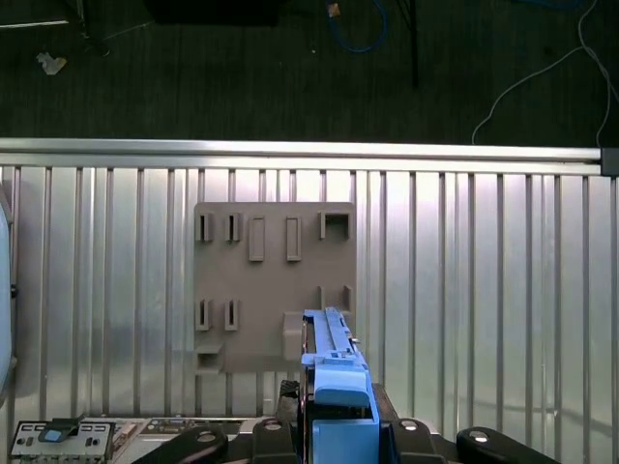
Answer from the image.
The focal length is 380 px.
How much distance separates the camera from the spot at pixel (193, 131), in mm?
1322 millimeters
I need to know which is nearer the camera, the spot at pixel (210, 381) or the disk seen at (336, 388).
the disk seen at (336, 388)
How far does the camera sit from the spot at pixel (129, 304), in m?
0.492 meters
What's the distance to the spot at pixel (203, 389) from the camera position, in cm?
49.3 centimeters
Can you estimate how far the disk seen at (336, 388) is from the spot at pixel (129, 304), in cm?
45.0 centimeters
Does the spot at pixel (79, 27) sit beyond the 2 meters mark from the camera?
no
